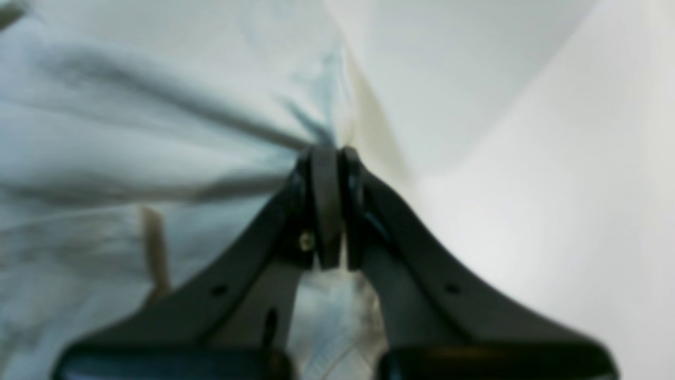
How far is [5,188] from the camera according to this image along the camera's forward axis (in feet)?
0.40
